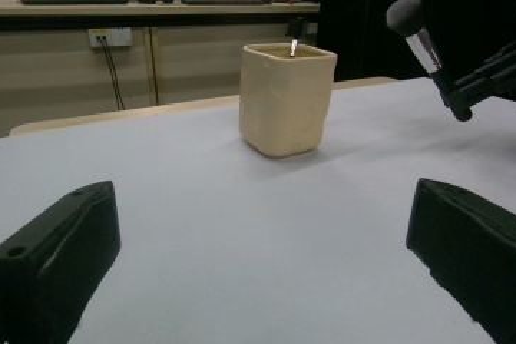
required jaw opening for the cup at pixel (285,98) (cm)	9.7
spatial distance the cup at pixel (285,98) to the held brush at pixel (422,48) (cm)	17.4
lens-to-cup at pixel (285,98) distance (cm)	30.6
